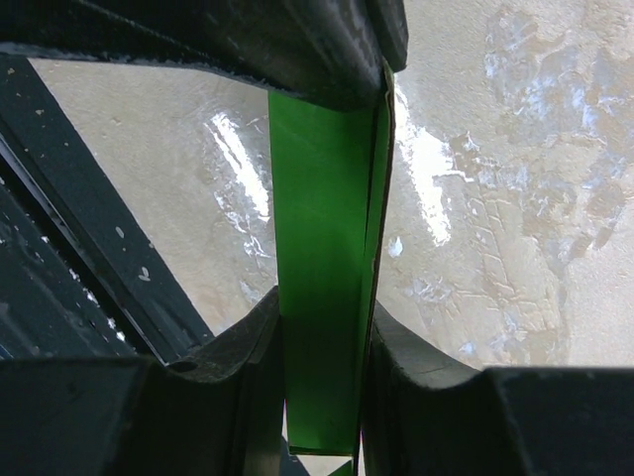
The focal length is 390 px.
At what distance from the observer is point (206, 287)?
0.200 meters

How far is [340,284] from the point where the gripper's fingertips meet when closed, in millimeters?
46

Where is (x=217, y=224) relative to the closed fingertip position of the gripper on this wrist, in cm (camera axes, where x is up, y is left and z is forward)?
(2.7, 5.0, 3.8)

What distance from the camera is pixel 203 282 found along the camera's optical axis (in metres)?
0.199

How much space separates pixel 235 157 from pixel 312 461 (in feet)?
0.647

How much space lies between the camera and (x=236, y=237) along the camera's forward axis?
0.191 metres

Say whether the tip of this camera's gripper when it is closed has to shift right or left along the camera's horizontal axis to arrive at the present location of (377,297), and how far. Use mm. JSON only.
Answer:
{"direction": "right", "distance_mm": 29}

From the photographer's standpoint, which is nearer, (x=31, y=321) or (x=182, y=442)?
(x=182, y=442)

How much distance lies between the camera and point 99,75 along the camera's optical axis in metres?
0.162

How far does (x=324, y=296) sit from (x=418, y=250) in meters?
0.103

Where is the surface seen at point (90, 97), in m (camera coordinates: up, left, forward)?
(0.063, 0.100, 0.165)

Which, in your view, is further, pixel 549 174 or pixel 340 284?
pixel 549 174

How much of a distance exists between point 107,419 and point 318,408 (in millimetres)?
100

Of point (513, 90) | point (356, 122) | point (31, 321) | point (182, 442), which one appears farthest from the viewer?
point (31, 321)

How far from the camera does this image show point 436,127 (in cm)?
17.4

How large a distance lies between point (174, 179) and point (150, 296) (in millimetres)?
71

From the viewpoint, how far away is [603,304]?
0.212 meters

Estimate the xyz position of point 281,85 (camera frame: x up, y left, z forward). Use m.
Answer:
(0.026, 0.007, 0.063)

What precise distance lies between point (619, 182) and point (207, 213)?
0.653ft

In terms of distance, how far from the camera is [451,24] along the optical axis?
6.25 inches

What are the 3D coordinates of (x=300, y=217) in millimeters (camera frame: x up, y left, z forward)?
(7, 6, 97)

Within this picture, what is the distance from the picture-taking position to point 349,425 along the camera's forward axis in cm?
12.5

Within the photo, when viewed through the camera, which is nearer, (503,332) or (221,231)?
(221,231)

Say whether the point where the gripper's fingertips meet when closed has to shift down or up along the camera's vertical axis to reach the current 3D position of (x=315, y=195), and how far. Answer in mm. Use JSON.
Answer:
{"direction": "up", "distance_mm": 29}

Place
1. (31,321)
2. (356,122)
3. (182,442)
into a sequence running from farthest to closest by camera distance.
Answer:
(31,321) → (356,122) → (182,442)

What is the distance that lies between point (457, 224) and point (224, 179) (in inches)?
4.48

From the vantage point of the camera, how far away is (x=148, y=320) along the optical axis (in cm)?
21.3
